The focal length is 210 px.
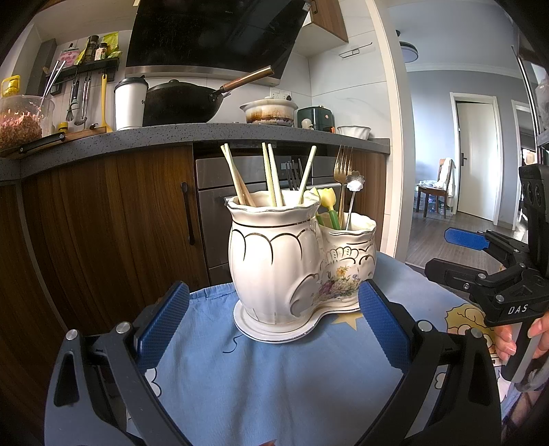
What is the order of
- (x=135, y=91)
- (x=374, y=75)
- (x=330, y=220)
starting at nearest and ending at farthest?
(x=330, y=220) < (x=135, y=91) < (x=374, y=75)

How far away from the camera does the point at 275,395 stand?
14.2 centimetres

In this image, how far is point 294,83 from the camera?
4.080ft

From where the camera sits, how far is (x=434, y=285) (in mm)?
266

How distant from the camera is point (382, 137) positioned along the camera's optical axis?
1.03 m

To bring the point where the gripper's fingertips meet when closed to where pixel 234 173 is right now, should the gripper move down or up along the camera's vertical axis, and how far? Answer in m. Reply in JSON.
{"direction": "up", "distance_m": 0.089}

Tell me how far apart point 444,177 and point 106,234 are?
3.50m

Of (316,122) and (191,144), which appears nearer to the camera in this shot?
(191,144)

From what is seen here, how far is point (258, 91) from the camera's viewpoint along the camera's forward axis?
1114mm

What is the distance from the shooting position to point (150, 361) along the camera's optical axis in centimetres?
6.0

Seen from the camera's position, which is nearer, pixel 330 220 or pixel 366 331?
pixel 366 331

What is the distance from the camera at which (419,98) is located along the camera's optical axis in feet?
8.07

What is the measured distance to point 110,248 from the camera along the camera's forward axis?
1.259 feet

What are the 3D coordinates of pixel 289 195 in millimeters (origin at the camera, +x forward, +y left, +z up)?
(222, -19, 31)

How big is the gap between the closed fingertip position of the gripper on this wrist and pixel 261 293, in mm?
54

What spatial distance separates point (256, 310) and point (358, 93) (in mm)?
1370

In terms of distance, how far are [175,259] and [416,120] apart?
396.1 centimetres

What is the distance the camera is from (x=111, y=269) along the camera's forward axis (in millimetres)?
391

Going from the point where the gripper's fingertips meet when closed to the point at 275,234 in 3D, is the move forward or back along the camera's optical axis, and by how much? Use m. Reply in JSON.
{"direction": "forward", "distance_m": 0.036}

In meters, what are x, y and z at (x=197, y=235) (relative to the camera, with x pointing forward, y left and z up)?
(0.512, 0.187, -0.027)

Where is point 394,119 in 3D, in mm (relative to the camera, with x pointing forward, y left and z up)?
(924, -684, 590)

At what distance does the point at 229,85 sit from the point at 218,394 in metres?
0.73

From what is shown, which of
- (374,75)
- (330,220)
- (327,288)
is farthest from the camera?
(374,75)

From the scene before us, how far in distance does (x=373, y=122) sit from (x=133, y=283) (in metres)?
1.36

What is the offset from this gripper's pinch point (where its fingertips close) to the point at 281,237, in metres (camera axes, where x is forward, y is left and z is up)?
(0.037, -0.008, 0.025)

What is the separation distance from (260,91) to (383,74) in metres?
0.77

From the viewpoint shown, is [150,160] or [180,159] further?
[180,159]
